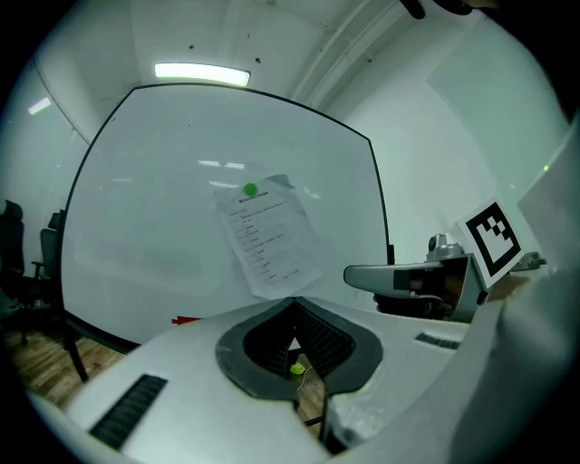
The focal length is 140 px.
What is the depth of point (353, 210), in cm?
45.4
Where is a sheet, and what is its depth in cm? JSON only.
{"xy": [269, 236], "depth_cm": 33.1}
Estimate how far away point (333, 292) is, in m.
0.37
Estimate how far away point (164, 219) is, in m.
0.25
